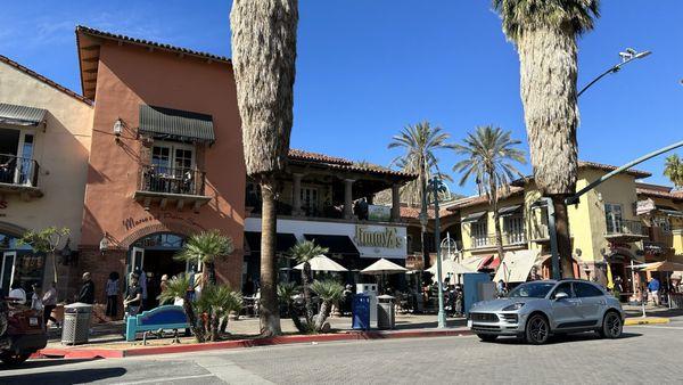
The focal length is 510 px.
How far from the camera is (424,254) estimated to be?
1447 inches

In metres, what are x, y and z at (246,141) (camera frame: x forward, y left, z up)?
(13.88, 2.59, 1.38)

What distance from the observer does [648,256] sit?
37875 mm

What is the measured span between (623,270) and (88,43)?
1418 inches

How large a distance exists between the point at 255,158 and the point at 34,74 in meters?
12.0

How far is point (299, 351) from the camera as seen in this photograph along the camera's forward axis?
11258 mm

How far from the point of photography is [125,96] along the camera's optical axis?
20625mm

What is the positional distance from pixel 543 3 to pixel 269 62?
12910 mm

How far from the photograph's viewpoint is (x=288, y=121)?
14094 millimetres

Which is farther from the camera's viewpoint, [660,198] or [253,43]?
[660,198]

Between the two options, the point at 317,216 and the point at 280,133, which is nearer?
the point at 280,133

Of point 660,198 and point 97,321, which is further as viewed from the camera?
point 660,198

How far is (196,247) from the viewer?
12852 mm

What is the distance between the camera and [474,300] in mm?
19281

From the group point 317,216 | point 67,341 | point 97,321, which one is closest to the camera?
point 67,341

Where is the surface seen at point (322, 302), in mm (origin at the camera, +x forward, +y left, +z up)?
(14438, 532, -3110)

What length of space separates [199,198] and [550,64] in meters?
14.8

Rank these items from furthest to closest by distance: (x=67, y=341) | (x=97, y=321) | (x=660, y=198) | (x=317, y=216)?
(x=660, y=198)
(x=317, y=216)
(x=97, y=321)
(x=67, y=341)

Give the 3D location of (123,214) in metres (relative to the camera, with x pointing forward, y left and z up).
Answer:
(19.92, 8.52, -0.87)

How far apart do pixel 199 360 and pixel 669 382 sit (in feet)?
25.5

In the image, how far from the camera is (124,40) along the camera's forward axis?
20.5m

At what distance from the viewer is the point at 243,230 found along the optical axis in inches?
866

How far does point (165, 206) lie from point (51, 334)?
6.96 meters
